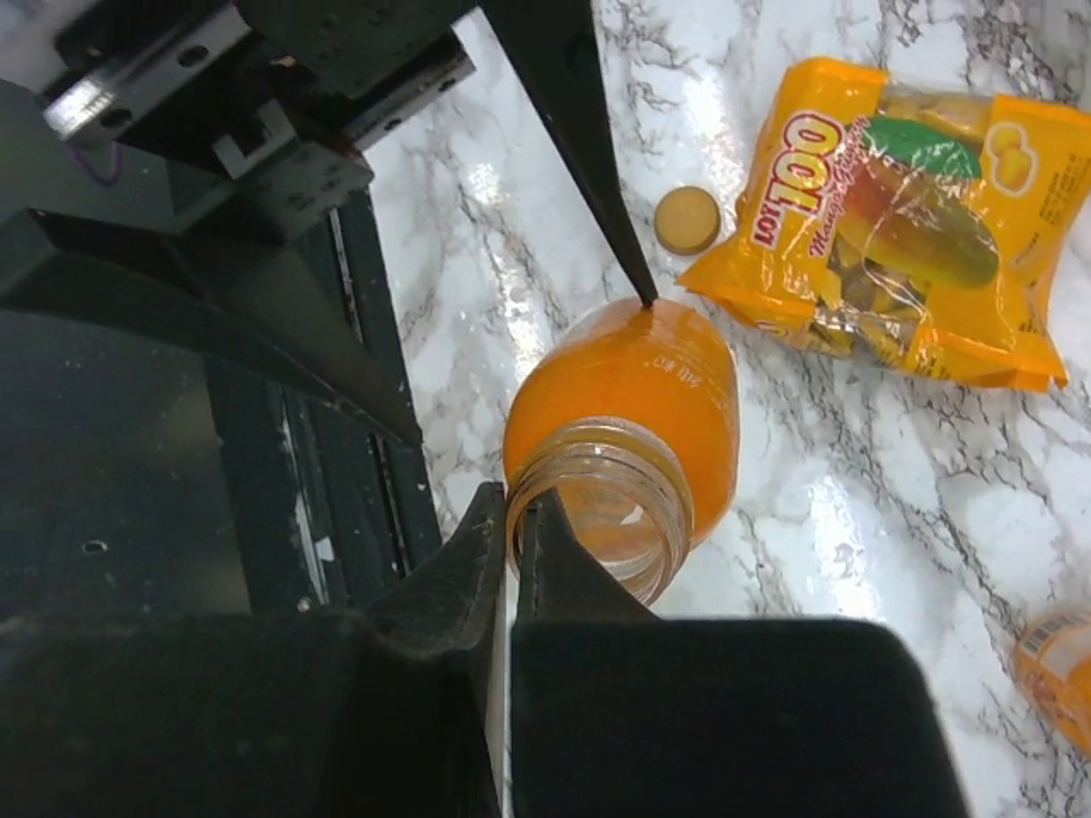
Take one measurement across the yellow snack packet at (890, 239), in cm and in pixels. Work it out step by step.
Real size ≈ 12.9 cm
Edges: (868, 354), (921, 90)
Size in pixels = √((921 - 868)² + (354 - 90)²) = 269 px
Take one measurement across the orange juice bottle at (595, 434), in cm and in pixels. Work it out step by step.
Real size ≈ 6.2 cm
Edges: (510, 412), (736, 472)
Size in pixels = √((736 - 510)² + (472 - 412)²) = 234 px
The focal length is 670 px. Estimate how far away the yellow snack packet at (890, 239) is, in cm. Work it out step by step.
Distance from the camera = focal length · real size / size in pixels = 670 · 12.9 / 269 = 32.1 cm
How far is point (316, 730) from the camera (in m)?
0.034
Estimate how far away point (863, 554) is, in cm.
38.3
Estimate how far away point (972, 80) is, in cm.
37.5
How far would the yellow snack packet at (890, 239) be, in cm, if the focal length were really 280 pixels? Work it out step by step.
Distance from the camera = focal length · real size / size in pixels = 280 · 12.9 / 269 = 13.4 cm
